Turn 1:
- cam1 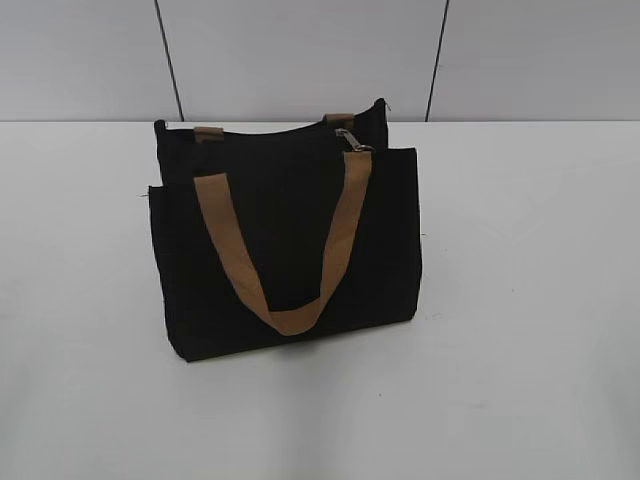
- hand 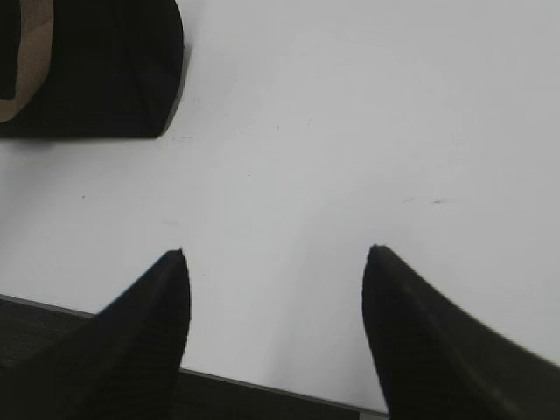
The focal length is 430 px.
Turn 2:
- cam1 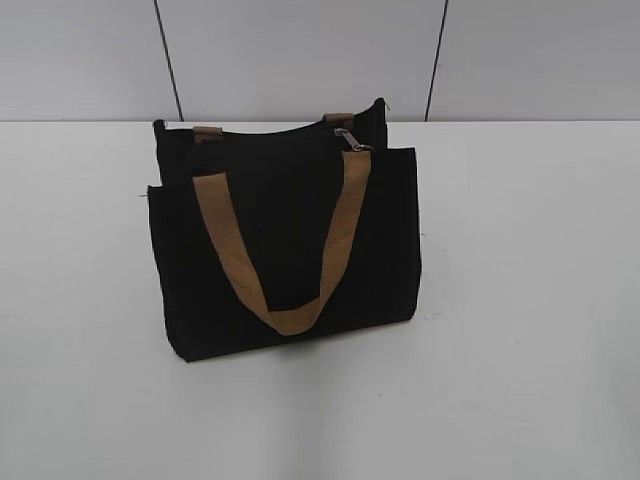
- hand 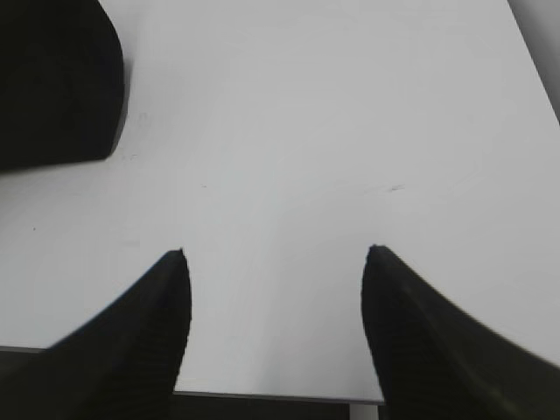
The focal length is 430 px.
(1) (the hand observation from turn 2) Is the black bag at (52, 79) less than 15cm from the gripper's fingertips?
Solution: no
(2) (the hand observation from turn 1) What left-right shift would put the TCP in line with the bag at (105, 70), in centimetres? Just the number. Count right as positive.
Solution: -14.3
